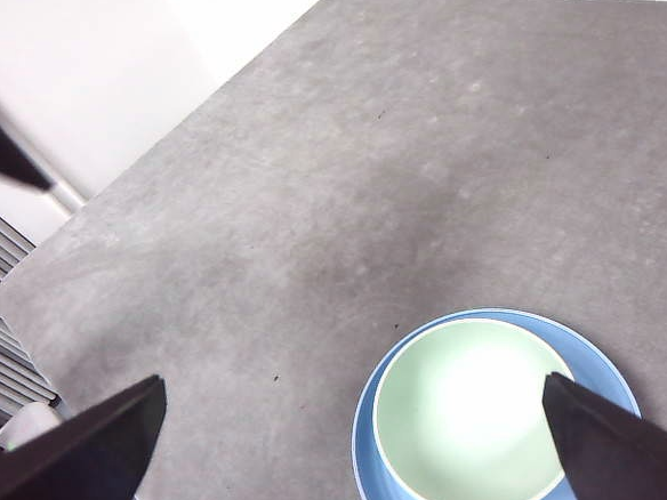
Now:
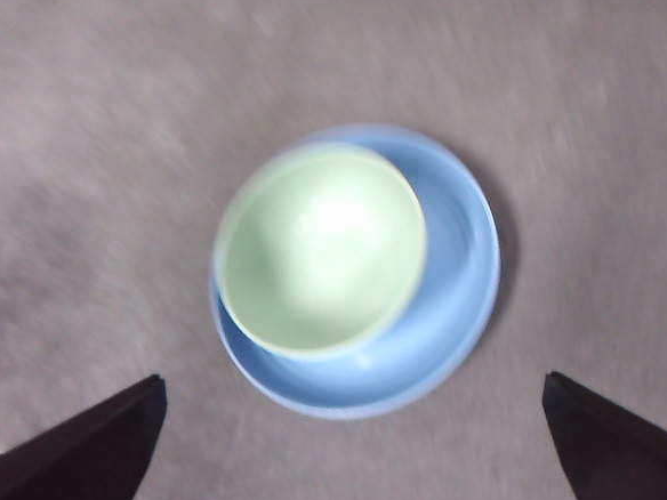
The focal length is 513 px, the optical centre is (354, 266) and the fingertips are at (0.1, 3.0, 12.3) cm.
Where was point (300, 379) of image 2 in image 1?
out of view
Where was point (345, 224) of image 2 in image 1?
[494, 393]
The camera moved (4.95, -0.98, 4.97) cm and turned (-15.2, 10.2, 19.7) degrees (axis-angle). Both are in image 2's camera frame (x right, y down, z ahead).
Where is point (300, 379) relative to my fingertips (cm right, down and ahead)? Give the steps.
In image 1: out of view, so can't triangulate
Depth ≈ 35.0 cm
Right of the camera = (x - centre x) · depth / focal length = (300 - 354) · 35.0 / 513 = -3.7 cm
Down from the camera = (y - centre y) · depth / focal length = (379 - 266) · 35.0 / 513 = 7.7 cm
From the fingertips = (right, down, depth) - fingertips = (-3.7, 7.7, 35.0) - (0.1, 3.0, 12.3) = (-3.8, 4.7, 22.7) cm
If I closed now, would that point be between the fingertips? no
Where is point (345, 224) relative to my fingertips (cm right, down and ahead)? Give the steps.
In image 1: (494, 393)
Lens distortion: small
Without the rotation = (494, 393) rotated by (15.2, -10.2, -19.7) degrees = (409, 218)
Disparity in x = 409 - 345 = 64 px
Pixels from centre = 409 - 354 = 55 px
Depth = (focal length · move right - pixels from centre · move ahead) / disparity = (513 · 4.95 - 55 · 4.97) / 64 = (2539.35 - 273.35) / 64 = 2266 / 64 = 35.4 cm
Right of the camera = (x - centre x) · depth / focal length = (345 - 354) · 35.4 / 513 = -0.6 cm
Down from the camera = (y - centre y) · depth / focal length = (224 - 266) · 35.4 / 513 = -2.9 cm
From the fingertips = (right, down, depth) - fingertips = (-0.6, -2.9, 35.4) - (0.1, 3.0, 12.3) = (-0.7, -5.9, 23.1) cm
If I closed now, would that point be between the fingertips? no
